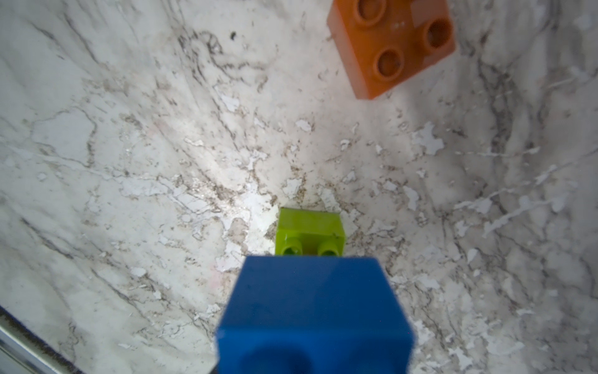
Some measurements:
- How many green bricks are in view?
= Just one.
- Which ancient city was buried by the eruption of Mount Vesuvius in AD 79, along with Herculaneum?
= Pompeii was buried by the eruption along with Herculaneum.
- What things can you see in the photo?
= There are three toy bricks on a marble-patterned surface, with a bit of a metallic edge in the corner.
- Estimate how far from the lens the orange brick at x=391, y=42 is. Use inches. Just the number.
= 2.7
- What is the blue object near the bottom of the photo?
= It is a blue toy building brick.
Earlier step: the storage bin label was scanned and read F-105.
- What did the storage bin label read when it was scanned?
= F-105
